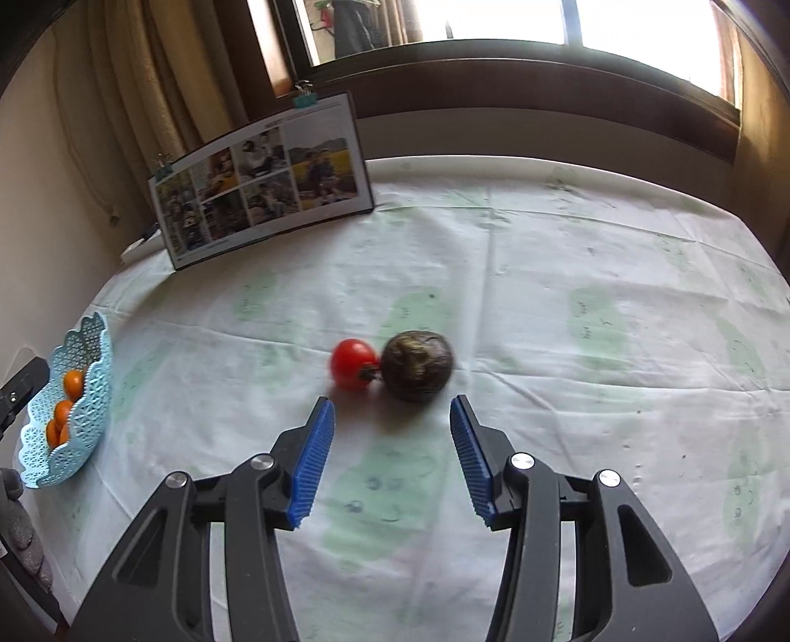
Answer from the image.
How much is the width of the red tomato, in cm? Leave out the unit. 3
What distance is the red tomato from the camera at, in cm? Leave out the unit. 16
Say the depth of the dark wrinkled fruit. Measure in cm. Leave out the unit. 15
